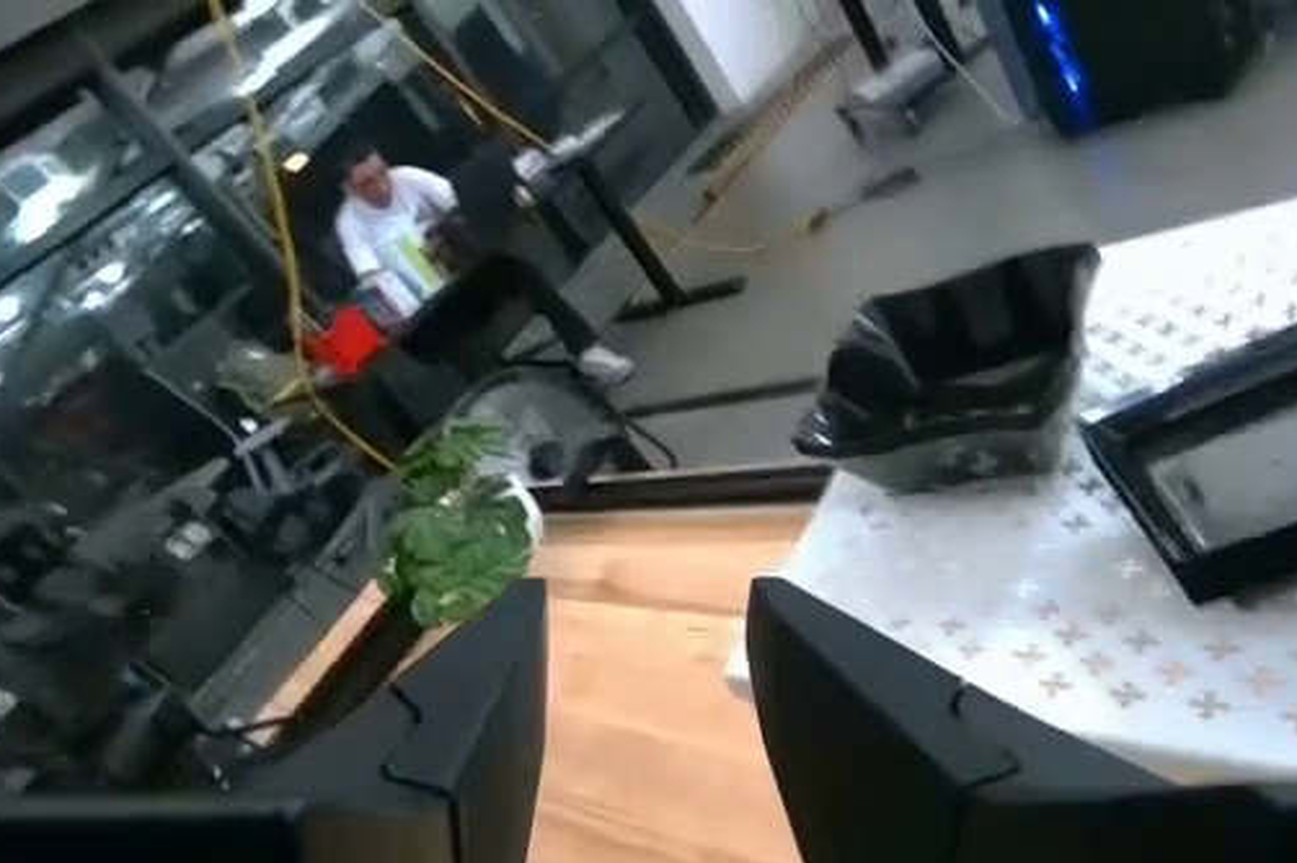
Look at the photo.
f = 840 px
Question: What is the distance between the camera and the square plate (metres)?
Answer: 0.200

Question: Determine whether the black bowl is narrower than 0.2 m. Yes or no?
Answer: Yes

